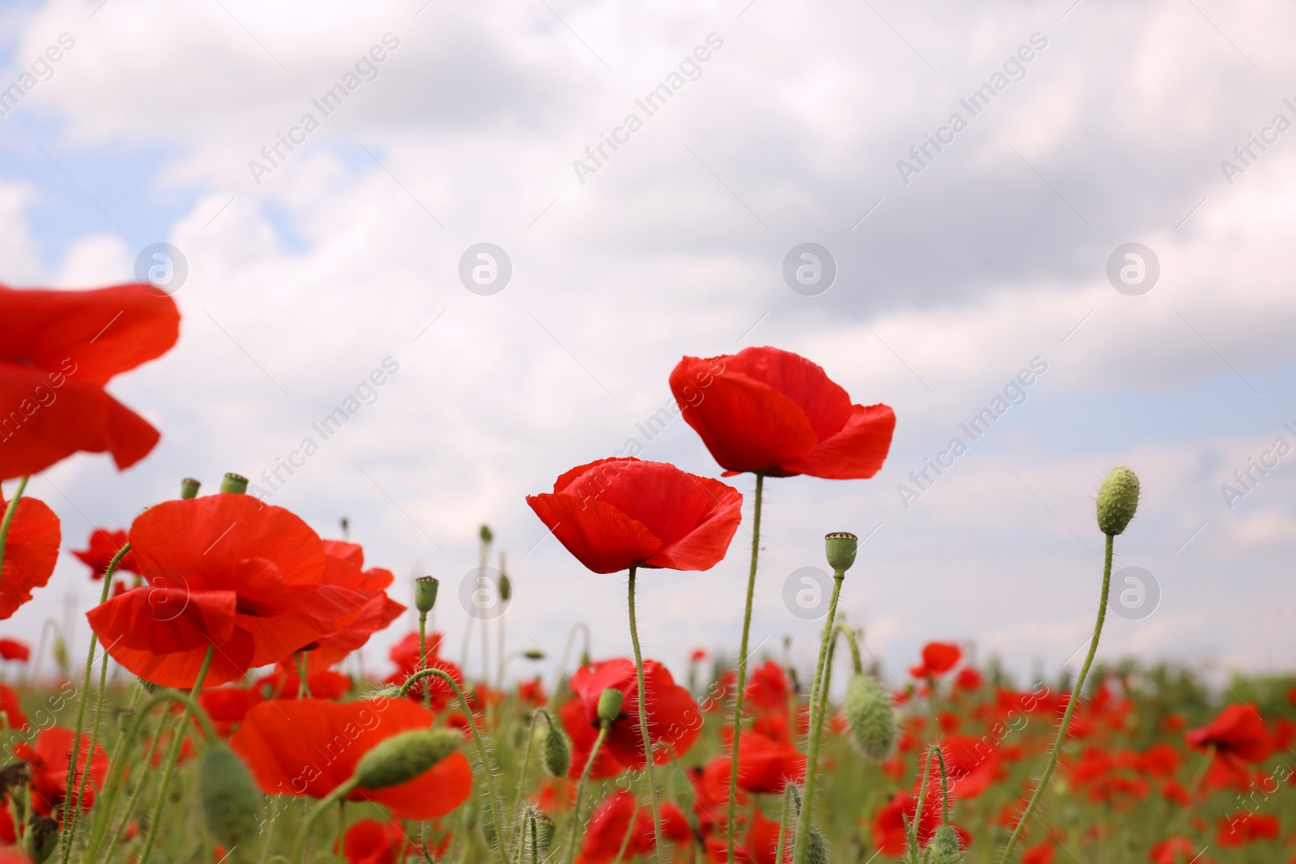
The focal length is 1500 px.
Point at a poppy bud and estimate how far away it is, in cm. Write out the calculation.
Location: (228, 797)
Endpoints: (215, 744), (239, 846)
Size in the image = √((239 − 215)² + (846 − 744)²) = 105 px
Actual size ≈ 2.2 cm
Distance from the camera = focal length × actual size ÷ size in the image = 1500 × 2.2 ÷ 105 = 31.4 cm
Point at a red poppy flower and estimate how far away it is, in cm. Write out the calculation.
Location: (220, 591)
Endpoints: (91, 622), (324, 565)
Size in the image = √((324 − 91)² + (622 − 565)²) = 240 px
Actual size ≈ 6.8 cm
Distance from the camera = focal length × actual size ÷ size in the image = 1500 × 6.8 ÷ 240 = 42.5 cm
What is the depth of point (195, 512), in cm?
41.9
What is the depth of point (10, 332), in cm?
35.3
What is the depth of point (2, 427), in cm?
34.2
